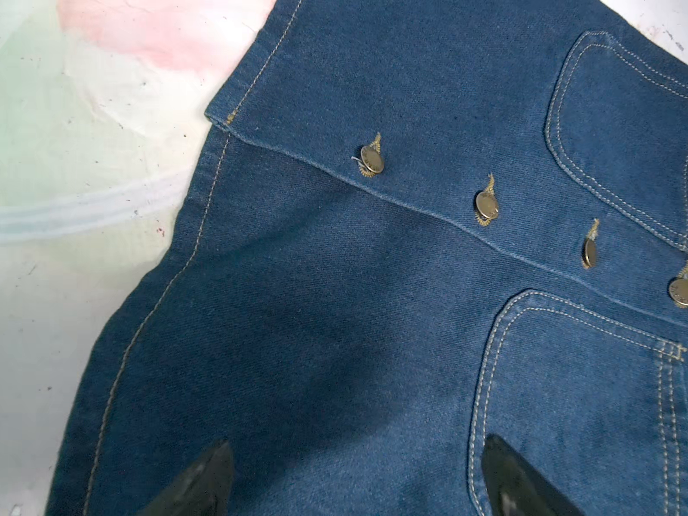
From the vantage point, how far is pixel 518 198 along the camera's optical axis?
16.5cm

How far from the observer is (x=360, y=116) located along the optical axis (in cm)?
16.5

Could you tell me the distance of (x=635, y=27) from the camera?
0.21 metres

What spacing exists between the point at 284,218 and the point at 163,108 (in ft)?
0.30

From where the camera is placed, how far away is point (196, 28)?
181 mm

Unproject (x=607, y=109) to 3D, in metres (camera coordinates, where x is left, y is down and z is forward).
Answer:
(-0.177, -0.093, 0.190)

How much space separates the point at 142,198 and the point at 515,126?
216 mm

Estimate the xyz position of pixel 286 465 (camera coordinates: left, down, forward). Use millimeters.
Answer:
(26, 89, 130)

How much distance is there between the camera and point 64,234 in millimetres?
151

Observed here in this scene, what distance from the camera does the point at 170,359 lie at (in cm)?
13.7

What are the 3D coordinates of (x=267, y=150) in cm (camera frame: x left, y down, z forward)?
(4.2, -5.4, 16.3)

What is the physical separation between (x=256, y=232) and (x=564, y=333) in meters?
0.18

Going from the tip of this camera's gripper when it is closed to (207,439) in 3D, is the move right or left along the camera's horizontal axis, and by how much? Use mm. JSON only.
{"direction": "left", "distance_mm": 67}

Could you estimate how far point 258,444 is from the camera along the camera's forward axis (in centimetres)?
13.3

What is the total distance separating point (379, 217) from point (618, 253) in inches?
5.93

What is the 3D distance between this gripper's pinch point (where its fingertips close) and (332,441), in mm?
48

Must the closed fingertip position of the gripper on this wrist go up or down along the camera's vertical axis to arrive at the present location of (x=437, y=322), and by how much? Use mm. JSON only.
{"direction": "up", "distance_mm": 23}

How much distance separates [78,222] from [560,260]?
0.26 meters

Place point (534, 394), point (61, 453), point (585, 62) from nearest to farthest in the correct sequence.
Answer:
point (61, 453) < point (534, 394) < point (585, 62)

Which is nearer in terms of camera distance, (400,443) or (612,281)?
(400,443)

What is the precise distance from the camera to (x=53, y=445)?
0.435 feet

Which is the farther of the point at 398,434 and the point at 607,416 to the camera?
the point at 607,416

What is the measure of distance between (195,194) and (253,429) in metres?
0.11

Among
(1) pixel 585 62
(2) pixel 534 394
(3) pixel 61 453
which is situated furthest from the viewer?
(1) pixel 585 62

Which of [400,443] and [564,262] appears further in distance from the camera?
[564,262]

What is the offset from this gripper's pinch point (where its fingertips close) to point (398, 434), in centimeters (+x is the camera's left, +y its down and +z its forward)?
(-2.2, 2.5, 4.3)

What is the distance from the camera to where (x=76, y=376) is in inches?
5.48
